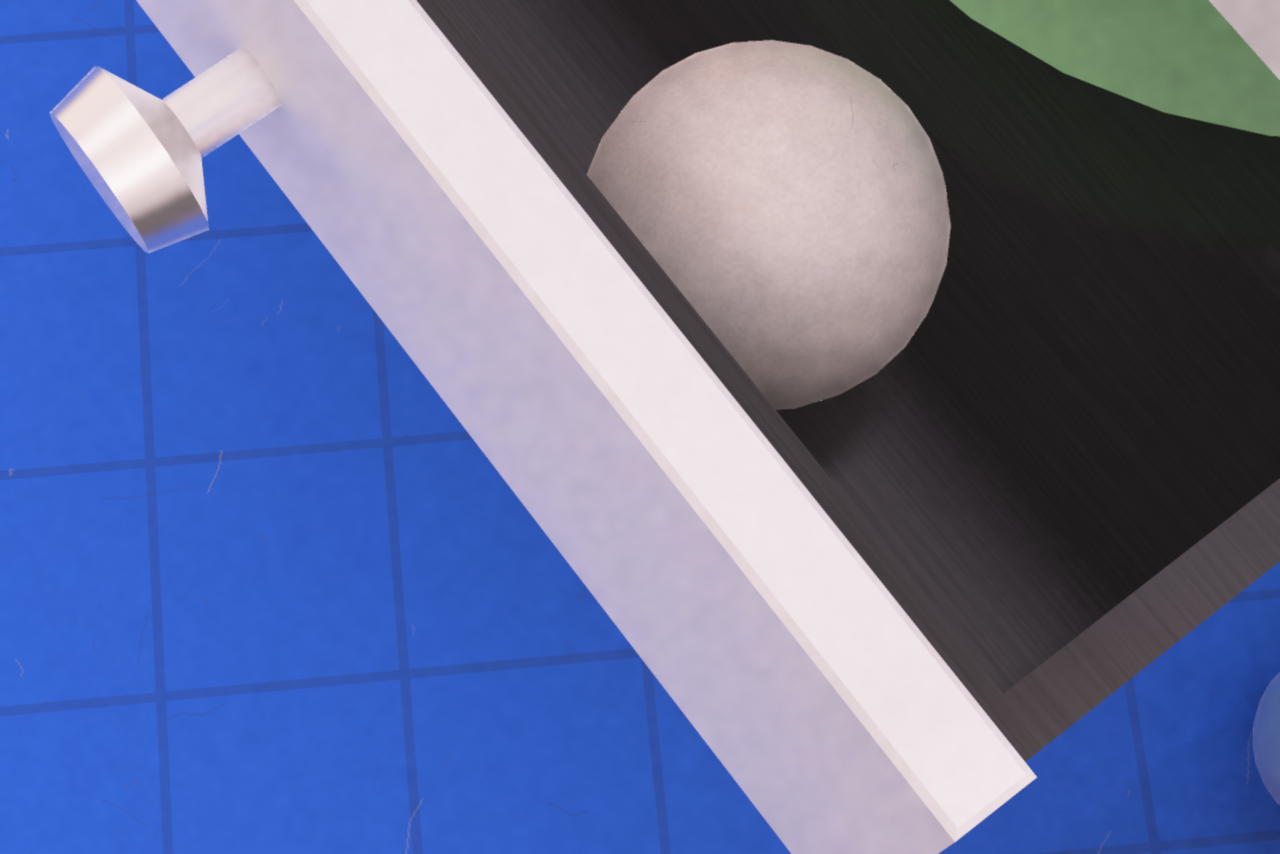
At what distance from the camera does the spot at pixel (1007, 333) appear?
About 15.6 inches.
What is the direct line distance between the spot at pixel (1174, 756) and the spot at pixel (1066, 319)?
About 5.9 inches.
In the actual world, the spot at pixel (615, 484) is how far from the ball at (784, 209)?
About 2.2 inches.
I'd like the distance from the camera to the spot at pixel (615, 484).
About 12.2 inches.
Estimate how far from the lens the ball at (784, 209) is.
About 13.5 inches.
